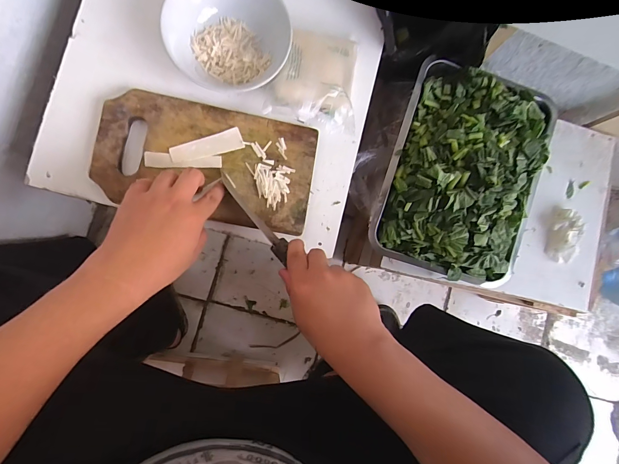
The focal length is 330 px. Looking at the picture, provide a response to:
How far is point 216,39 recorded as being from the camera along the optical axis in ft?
1.441

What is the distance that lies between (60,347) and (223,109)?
0.328 m

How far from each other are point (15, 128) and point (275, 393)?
0.567m

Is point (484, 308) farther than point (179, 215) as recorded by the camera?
Yes

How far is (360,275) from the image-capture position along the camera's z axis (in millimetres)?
829

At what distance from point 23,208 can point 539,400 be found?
809 millimetres

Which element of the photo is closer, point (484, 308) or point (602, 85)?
point (602, 85)

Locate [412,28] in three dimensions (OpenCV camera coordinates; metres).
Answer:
(0.172, -0.338, 0.541)

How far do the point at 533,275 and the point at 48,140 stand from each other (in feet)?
2.617

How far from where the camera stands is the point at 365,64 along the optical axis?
0.500m

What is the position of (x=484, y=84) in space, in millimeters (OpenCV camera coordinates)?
(283, -238, 524)

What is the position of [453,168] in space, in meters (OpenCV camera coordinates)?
(0.224, -0.099, 0.506)

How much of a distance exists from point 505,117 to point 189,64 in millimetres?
479

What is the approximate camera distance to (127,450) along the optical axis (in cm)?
54.0

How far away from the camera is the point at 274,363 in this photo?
0.759 m

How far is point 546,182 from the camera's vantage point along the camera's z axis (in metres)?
0.627

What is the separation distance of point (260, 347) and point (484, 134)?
2.079 ft

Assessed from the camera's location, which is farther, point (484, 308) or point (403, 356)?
point (484, 308)

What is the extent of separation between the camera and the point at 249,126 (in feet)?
1.472

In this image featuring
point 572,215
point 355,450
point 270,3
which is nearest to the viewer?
point 270,3

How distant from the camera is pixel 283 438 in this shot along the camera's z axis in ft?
1.773

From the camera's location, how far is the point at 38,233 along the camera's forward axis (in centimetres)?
54.0

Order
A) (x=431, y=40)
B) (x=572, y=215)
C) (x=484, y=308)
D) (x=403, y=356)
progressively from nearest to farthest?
(x=403, y=356) < (x=431, y=40) < (x=572, y=215) < (x=484, y=308)
